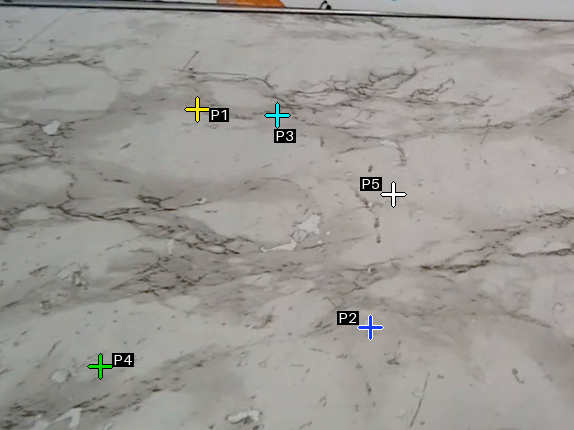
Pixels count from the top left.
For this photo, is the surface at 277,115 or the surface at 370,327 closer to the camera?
the surface at 370,327
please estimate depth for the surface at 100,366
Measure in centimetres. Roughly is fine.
25 cm
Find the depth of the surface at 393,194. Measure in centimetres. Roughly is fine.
29 cm
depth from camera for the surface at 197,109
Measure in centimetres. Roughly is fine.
38 cm
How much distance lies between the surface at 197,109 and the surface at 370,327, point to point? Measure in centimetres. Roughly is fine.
19 cm
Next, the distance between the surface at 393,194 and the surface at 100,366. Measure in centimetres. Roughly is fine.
14 cm
